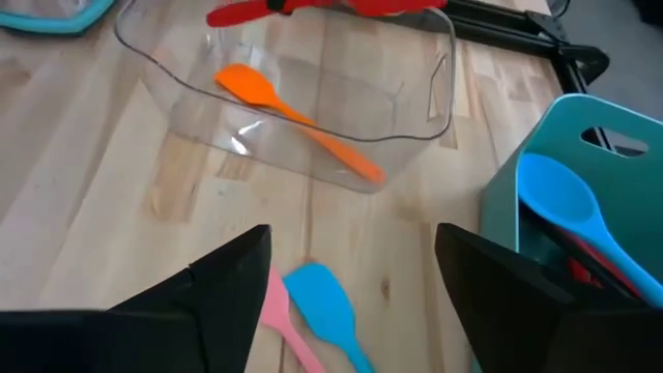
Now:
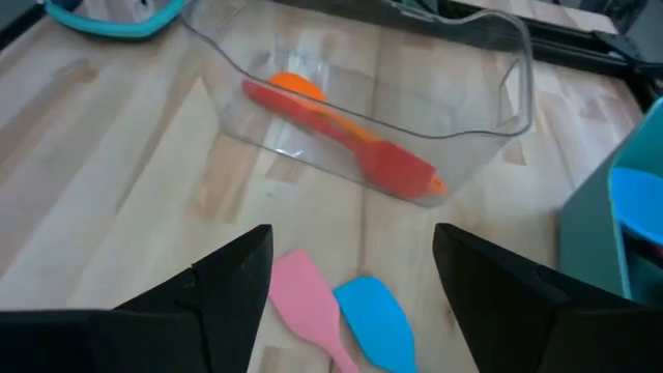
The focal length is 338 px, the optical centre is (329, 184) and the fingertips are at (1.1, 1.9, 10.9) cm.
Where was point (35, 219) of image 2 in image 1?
out of view
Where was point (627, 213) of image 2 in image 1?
[530, 196]
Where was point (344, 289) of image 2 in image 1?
[293, 276]
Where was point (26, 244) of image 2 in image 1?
out of view
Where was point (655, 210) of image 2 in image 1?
[552, 192]
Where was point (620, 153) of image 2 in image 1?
[528, 141]
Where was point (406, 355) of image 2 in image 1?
[349, 330]
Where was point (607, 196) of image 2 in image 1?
[514, 181]
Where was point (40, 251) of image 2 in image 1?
out of view
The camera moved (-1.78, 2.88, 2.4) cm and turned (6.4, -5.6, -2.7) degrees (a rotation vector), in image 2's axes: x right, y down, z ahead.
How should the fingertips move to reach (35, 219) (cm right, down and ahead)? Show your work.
Same point in image 1: out of view, so can't triangulate
Depth by eye ≈ 24.1 cm
Right of the camera ≈ -21.3 cm
Down from the camera ≈ 2.5 cm
Offset = (right, down, depth) - fingertips = (-21.3, 2.5, 24.1) - (1.1, 1.9, 10.9) = (-22.4, 0.6, 13.2) cm
If I closed now, would that point be between the fingertips? no
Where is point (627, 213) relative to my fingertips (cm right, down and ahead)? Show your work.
Same point in image 1: (530, 196)
Lens distortion: small
Without the rotation = (530, 196) rotated by (-6.4, 5.6, 2.7) degrees = (579, 247)
Disparity in x = 579 - 627 = -48 px
Pixels from centre = 579 - 329 = 250 px
Depth = (focal length * move right - pixels from centre * move ahead) / disparity = (338 * (-1.78) - 250 * 2.4) / (-48) = (-601.64 - 600) / (-48) = -1201.64 / (-48) = 25.0 cm
Right of the camera ≈ 22.3 cm
Down from the camera ≈ 2.2 cm
Offset = (right, down, depth) - fingertips = (22.3, 2.2, 25.0) - (1.1, 1.9, 10.9) = (21.2, 0.3, 14.1) cm
If I closed now, would that point be between the fingertips? no
